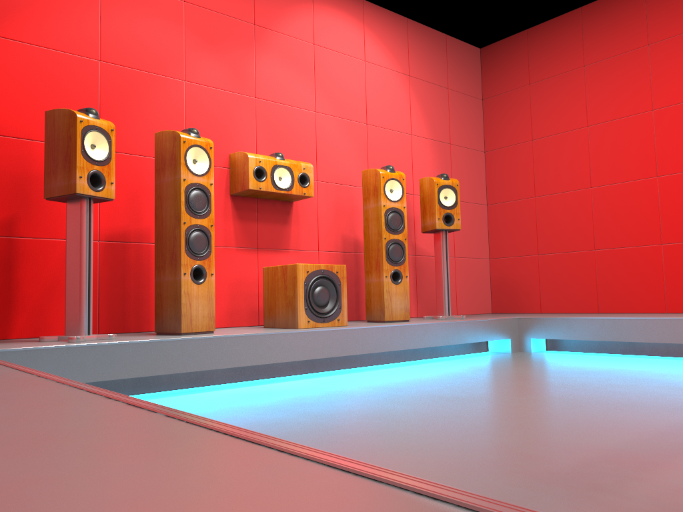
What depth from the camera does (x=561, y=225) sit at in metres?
4.91

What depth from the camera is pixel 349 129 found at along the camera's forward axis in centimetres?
443

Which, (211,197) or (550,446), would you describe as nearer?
(550,446)

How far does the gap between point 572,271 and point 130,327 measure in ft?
11.3

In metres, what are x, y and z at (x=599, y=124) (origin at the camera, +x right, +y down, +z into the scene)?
(2.05, -1.04, 4.69)

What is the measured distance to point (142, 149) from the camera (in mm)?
3377

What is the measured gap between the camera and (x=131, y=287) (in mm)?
3275

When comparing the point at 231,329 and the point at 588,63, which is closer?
the point at 231,329

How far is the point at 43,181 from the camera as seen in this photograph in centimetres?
302

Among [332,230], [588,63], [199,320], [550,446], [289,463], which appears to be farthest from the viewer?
[588,63]

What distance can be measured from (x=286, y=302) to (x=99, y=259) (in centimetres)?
103

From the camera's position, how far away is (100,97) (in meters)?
3.24

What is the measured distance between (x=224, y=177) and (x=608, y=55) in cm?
318

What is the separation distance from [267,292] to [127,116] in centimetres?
127

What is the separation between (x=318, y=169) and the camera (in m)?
4.21

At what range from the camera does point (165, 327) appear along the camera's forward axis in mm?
2936

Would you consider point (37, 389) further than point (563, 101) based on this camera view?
No

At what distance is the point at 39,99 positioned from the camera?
3.04 meters

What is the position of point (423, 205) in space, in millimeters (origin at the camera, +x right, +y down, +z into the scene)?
(610, -373, 4380)

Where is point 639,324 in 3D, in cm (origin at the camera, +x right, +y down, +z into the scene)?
(183, 42, 364)

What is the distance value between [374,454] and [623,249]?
368cm

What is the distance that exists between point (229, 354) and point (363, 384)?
0.65 m

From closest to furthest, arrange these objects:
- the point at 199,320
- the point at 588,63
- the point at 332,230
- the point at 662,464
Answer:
1. the point at 662,464
2. the point at 199,320
3. the point at 332,230
4. the point at 588,63
